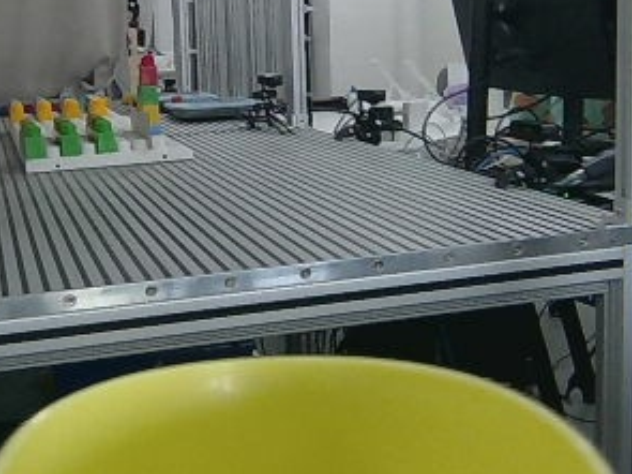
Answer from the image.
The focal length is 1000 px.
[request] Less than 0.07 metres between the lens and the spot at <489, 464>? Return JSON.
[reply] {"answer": false}
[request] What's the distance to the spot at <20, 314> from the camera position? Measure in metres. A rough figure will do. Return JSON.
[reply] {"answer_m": 1.05}
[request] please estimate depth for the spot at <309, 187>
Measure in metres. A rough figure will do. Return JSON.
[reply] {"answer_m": 1.63}
